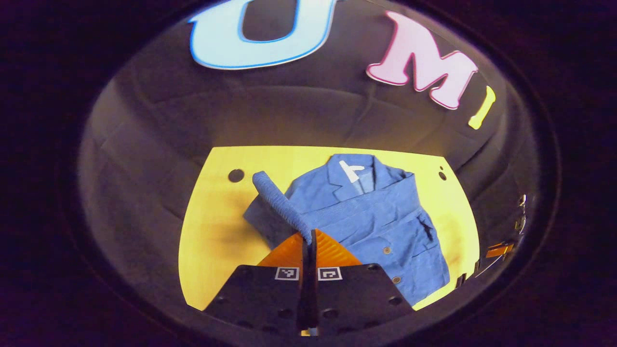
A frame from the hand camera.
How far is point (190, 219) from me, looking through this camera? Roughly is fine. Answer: 32 cm.
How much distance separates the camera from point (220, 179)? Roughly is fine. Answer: 42 cm.
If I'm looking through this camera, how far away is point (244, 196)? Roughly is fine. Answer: 39 cm.
